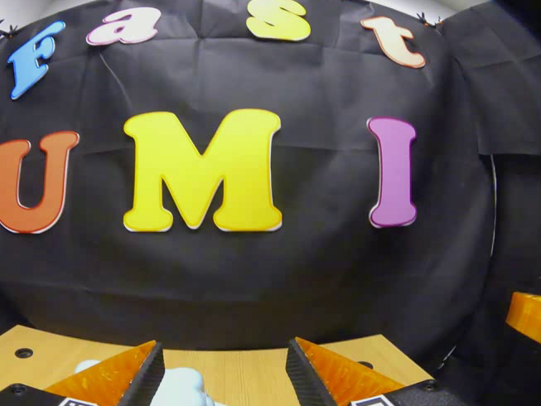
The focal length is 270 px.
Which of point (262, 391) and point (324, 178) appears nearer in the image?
point (262, 391)

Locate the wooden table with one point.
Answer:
(266, 393)

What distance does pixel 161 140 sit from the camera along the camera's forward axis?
0.51 m

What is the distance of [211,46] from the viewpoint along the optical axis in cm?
54.5

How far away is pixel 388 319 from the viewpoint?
605 millimetres

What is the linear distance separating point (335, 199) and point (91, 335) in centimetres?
70.8

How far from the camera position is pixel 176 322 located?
1.676 ft

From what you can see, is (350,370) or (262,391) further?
(262,391)

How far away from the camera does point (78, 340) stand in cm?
45.0

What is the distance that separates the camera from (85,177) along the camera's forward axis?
1.568 ft

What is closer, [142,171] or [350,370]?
[350,370]

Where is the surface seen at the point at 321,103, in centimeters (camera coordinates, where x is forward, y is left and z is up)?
(59.0, -13.0, 27.5)

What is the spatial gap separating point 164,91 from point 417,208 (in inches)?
27.29

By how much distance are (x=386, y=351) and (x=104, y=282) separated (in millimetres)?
713

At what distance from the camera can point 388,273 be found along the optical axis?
598 mm

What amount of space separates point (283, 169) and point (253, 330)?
421 millimetres

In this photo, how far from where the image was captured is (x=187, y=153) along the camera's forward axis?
51.5cm

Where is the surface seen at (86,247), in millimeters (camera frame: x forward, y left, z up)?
(471, 405, -103)
